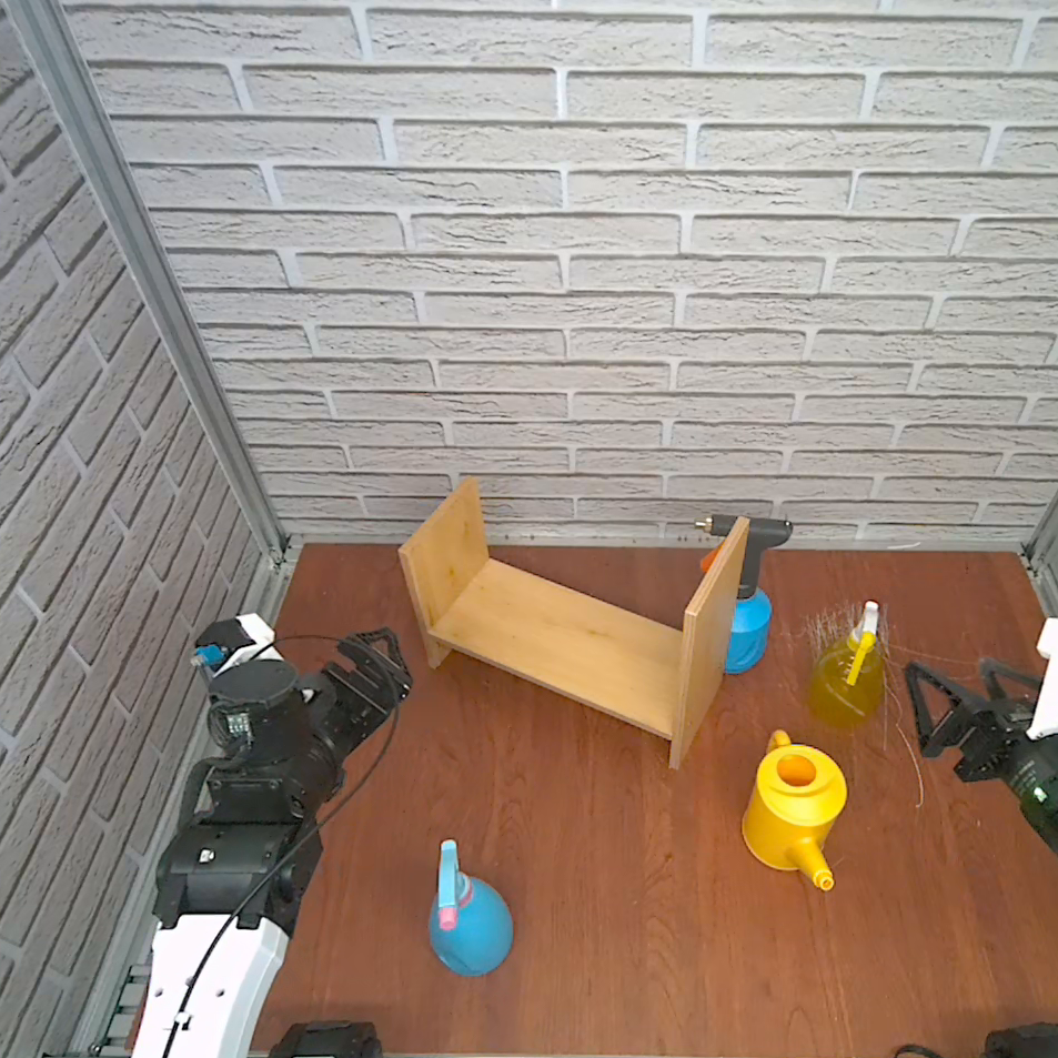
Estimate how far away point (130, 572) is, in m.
0.905
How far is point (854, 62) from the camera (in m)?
0.774
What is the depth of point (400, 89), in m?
0.792
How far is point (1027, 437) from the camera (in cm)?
112.1
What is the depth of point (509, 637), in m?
1.033
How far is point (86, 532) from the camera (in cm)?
82.6
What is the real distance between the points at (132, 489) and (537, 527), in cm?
54.5
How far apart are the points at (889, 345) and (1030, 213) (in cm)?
19.8
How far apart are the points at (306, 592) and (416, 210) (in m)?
0.551
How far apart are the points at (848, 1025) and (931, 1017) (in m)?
0.086
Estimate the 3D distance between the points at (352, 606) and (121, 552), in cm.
32.3
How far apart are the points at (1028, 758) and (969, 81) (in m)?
0.661
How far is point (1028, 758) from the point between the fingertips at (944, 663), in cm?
11.7
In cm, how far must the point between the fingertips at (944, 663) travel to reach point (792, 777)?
22.7
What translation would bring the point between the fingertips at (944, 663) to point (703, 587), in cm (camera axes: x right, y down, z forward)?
-20.1, -6.9, 8.2
